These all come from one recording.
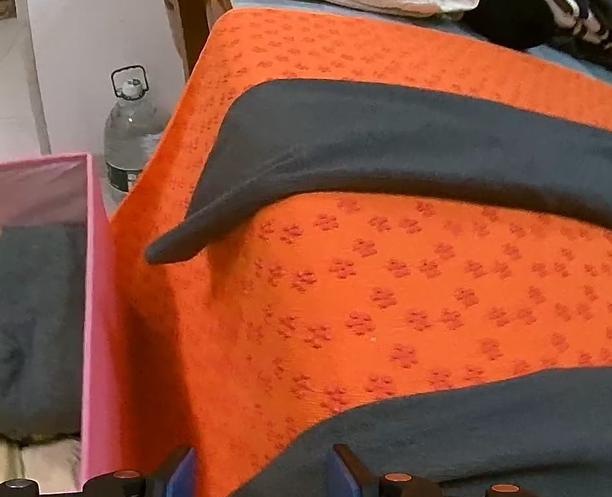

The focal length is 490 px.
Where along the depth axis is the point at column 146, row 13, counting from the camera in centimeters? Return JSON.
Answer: {"value_cm": 107.0}
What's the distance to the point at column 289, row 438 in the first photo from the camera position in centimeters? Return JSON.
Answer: {"value_cm": 19.7}
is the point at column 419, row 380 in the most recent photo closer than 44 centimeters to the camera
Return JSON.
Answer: {"value": true}
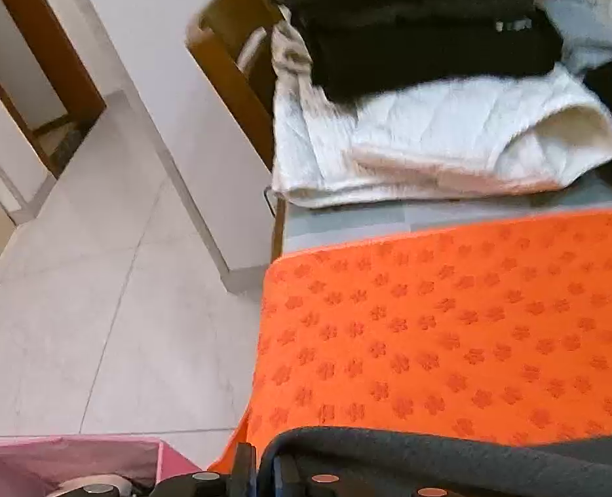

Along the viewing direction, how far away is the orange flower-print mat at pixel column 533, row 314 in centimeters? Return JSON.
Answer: {"value_cm": 28.5}
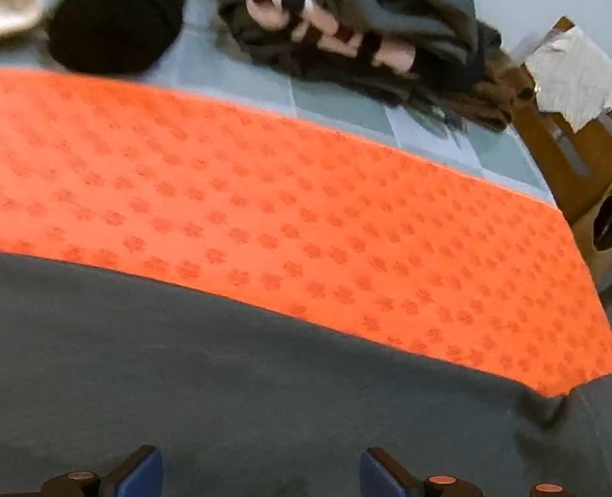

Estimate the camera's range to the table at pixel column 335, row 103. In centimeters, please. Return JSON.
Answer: {"value_cm": 43.3}
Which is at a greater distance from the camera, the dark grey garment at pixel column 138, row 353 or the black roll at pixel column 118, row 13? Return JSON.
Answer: {"value": "black roll"}
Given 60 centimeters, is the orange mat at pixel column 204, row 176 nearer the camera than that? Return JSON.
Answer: {"value": true}
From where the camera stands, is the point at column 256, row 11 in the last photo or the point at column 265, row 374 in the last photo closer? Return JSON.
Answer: {"value": "point at column 265, row 374 in the last photo"}
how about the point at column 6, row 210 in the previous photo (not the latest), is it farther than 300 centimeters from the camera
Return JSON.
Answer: {"value": false}
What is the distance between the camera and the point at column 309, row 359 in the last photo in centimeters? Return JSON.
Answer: {"value_cm": 22.7}
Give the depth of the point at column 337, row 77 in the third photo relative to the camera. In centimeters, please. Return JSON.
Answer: {"value_cm": 44.6}
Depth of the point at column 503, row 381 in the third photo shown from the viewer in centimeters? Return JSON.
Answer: {"value_cm": 26.1}
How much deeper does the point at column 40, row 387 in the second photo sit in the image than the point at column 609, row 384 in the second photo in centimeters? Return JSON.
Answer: {"value_cm": 120.3}
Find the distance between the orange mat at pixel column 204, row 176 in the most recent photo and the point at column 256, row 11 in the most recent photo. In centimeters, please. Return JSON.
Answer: {"value_cm": 17.7}
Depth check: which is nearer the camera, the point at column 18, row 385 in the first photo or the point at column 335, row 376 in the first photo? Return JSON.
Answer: {"value": "point at column 335, row 376 in the first photo"}
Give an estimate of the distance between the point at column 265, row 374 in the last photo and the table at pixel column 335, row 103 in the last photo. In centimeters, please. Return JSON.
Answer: {"value_cm": 29.3}
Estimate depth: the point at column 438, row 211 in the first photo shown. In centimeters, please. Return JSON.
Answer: {"value_cm": 26.4}
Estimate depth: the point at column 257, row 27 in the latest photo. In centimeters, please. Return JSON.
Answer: {"value_cm": 40.6}
